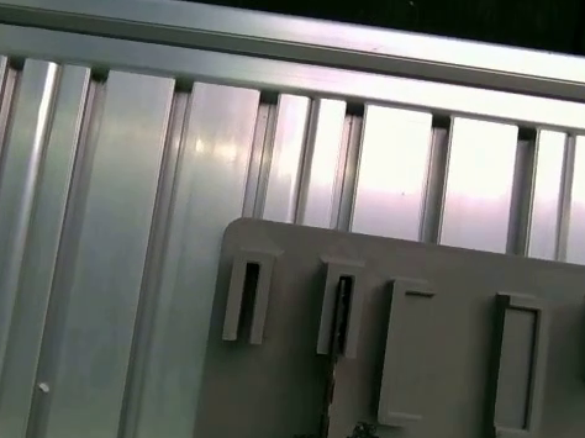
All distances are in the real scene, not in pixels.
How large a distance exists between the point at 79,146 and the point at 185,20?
0.242ft

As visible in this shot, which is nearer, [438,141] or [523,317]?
[523,317]

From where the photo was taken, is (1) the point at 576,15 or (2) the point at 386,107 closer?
(2) the point at 386,107

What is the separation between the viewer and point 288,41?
8.74 inches

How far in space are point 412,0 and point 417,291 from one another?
0.995 m

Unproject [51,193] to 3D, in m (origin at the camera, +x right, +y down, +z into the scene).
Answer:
(-0.107, -0.011, 0.214)

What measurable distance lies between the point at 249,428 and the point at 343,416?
4.0cm

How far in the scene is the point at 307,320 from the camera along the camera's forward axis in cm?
20.7

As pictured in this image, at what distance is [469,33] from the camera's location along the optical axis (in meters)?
1.040

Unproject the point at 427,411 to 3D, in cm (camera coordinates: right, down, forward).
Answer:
(5.7, 8.1, 20.4)

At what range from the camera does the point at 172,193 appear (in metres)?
0.216

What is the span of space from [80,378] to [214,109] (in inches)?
5.17

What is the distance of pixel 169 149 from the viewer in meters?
0.218

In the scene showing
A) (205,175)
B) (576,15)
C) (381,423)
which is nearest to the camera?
(381,423)

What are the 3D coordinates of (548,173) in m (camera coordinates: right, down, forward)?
(0.116, -0.021, 0.222)

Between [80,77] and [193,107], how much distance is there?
5.3 cm

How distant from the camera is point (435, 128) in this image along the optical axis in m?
0.225

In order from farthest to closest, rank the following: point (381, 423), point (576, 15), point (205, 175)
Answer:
1. point (576, 15)
2. point (205, 175)
3. point (381, 423)

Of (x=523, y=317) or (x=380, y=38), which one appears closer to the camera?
(x=523, y=317)

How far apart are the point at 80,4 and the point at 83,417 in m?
0.183

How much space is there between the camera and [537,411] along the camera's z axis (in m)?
0.194

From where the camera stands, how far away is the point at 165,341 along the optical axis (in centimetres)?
20.9

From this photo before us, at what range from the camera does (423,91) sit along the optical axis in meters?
0.223
